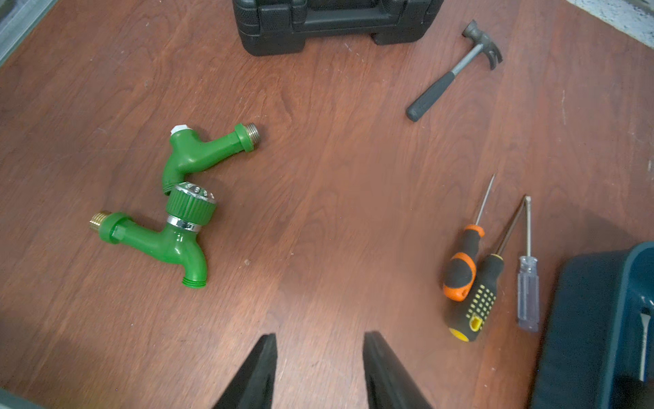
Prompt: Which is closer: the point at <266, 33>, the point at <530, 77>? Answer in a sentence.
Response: That's the point at <266, 33>.

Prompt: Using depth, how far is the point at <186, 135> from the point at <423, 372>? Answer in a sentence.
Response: That's roughly 33.0cm.

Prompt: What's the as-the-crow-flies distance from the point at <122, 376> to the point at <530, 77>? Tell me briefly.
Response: Close to 59.2cm.

